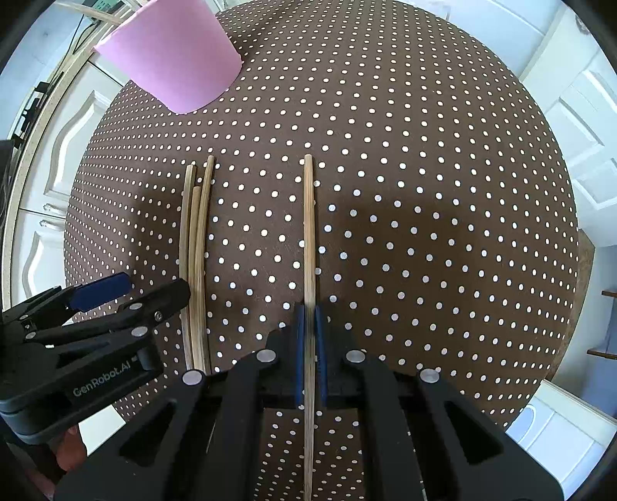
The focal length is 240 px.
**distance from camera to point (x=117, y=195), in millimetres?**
166 millimetres

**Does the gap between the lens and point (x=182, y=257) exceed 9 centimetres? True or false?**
true

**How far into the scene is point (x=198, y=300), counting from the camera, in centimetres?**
13.9 centimetres

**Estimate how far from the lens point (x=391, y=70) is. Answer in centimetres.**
13.4 centimetres

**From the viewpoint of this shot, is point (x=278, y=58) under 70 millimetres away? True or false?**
false

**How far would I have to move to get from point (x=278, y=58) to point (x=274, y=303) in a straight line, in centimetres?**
19.5 centimetres

